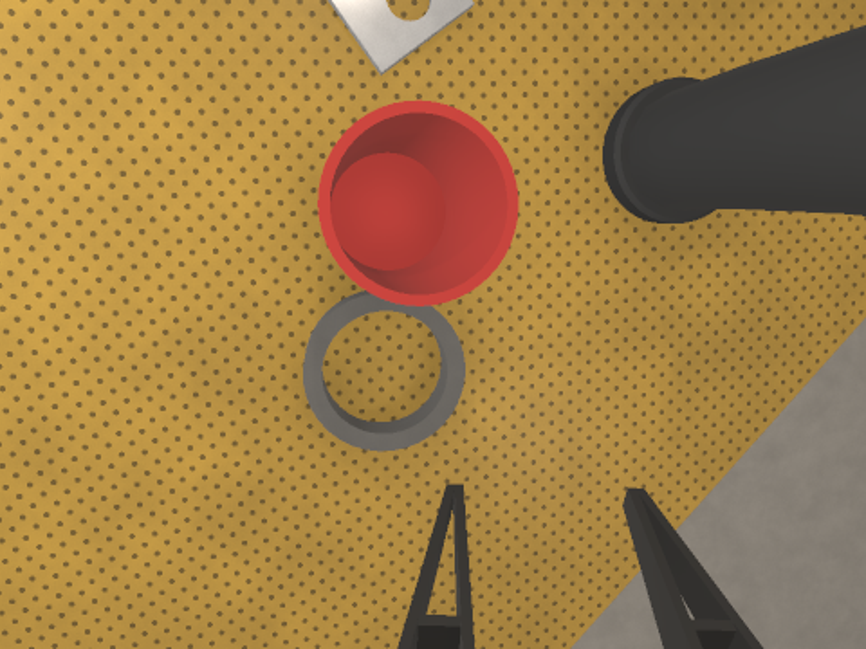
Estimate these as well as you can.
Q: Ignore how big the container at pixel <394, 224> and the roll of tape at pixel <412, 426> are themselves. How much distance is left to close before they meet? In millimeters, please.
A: around 7 mm
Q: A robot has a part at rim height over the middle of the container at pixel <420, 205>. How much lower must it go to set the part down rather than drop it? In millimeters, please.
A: around 142 mm
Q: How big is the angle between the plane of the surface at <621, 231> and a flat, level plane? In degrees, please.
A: around 0°
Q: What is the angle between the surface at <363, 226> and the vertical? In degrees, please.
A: around 90°
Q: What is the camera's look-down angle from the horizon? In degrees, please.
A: around 77°
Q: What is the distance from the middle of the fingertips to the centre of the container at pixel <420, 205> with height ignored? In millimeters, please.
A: around 57 mm
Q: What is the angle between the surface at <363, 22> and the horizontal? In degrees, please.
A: around 1°
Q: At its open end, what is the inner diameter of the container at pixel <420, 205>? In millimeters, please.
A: around 72 mm
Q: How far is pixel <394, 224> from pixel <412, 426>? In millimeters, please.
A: around 125 mm
